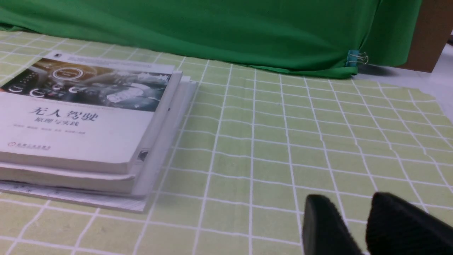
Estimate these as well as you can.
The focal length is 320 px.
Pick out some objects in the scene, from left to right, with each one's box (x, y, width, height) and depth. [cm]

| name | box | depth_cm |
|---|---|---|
| white book | [0, 52, 182, 122] | 37.5 |
| green cloth | [0, 0, 421, 78] | 56.5 |
| white book | [0, 76, 195, 120] | 33.2 |
| binder clip | [346, 50, 23, 17] | 57.6 |
| brown box | [398, 0, 55, 73] | 60.4 |

